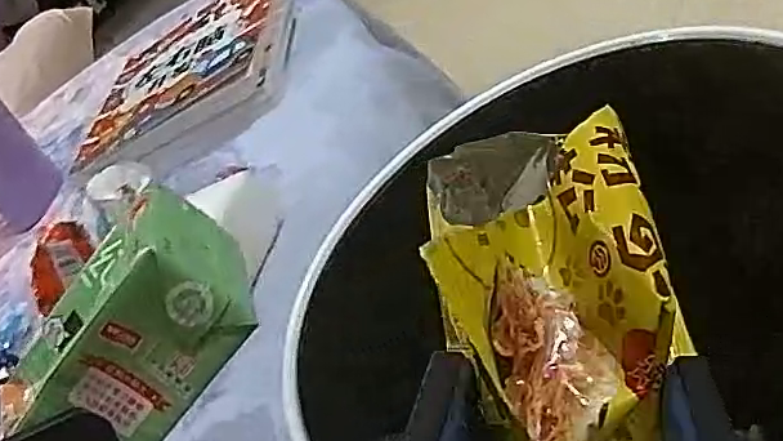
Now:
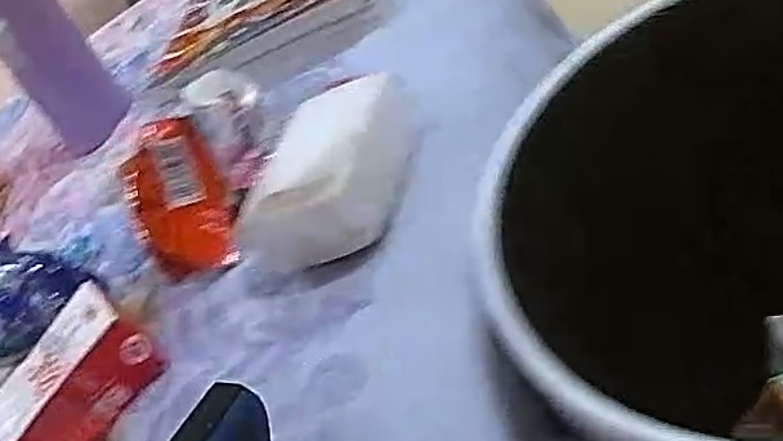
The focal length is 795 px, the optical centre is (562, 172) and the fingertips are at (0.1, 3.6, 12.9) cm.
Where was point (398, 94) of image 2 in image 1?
[264, 189]
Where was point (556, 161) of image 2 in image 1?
[368, 275]
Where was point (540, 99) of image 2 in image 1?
[357, 211]
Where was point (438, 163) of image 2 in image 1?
[291, 258]
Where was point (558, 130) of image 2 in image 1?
[372, 242]
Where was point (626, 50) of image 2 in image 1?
[442, 154]
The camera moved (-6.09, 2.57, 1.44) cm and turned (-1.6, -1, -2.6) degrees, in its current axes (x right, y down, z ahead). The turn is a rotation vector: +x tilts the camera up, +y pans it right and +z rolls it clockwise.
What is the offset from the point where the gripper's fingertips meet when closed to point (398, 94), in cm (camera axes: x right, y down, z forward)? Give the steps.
Match in image 1: (264, 189)
Lens distortion: too large to triangulate
Estimated depth ≈ 30.8 cm
Right of the camera ≈ -6.5 cm
Down from the camera ≈ -3.1 cm
Offset = (right, down, depth) - fingertips = (-6.5, -3.1, 30.8) - (0.1, 3.6, 12.9) = (-6.6, -6.7, 17.9) cm
Is that point where the fingertips would close? no
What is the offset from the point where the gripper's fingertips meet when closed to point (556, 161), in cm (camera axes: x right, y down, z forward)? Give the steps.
Match in image 1: (368, 275)
Lens distortion: small
With the camera's turn undone = (368, 275) rotated by (1.6, 1, 2.6) degrees = (379, 244)
Disparity in x = 379 - 556 = -177 px
Pixels from centre = 379 - 562 = -183 px
Depth = (focal length × move right - pixels from centre × move ahead) / disparity = (795 × (-6.09) - (-183) × 1.44) / (-177) = (-4841.55 - (-263.52)) / (-177) = -4578.03 / (-177) = 25.9 cm
Right of the camera = (x - centre x) × depth / focal length = (556 - 562) × 25.9 / 795 = -0.2 cm
Down from the camera = (y - centre y) × depth / focal length = (161 - 172) × 25.9 / 795 = -0.4 cm
Offset = (right, down, depth) - fingertips = (-0.2, -0.4, 25.9) - (0.1, 3.6, 12.9) = (-0.3, -4.0, 13.0) cm
Is that point where the fingertips would close? no
